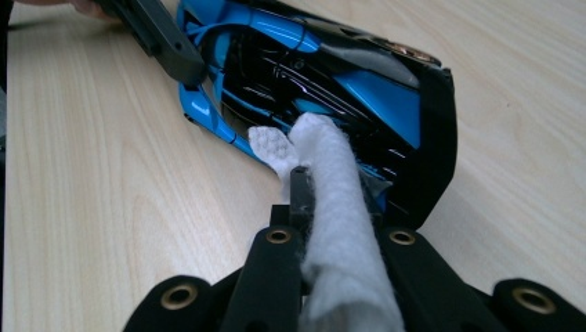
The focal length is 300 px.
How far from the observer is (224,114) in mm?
154

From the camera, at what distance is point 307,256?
6.5cm

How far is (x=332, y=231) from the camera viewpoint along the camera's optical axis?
6.7 centimetres

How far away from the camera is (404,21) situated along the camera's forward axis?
0.652 feet

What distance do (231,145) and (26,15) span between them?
0.273 meters

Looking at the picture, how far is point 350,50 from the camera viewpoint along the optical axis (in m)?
0.096

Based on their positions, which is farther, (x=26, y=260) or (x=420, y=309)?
(x=26, y=260)

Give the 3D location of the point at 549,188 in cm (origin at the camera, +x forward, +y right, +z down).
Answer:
(12.8, 11.0, 1.0)

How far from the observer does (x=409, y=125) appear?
101 mm

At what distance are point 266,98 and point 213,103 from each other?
4.1 cm

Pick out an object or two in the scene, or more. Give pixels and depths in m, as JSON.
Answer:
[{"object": "white wipe", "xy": [339, 228], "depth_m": 0.067}]

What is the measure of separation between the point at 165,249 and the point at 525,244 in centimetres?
15.2

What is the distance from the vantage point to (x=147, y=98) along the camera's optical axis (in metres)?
0.193

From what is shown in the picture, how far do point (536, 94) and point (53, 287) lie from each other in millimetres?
252

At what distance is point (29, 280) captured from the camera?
5.42 inches

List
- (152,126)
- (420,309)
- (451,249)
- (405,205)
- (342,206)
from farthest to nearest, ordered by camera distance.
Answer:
1. (152,126)
2. (451,249)
3. (405,205)
4. (342,206)
5. (420,309)

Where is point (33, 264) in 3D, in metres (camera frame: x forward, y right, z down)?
(0.142, -0.123, 0.047)

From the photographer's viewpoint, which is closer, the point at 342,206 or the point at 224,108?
the point at 342,206
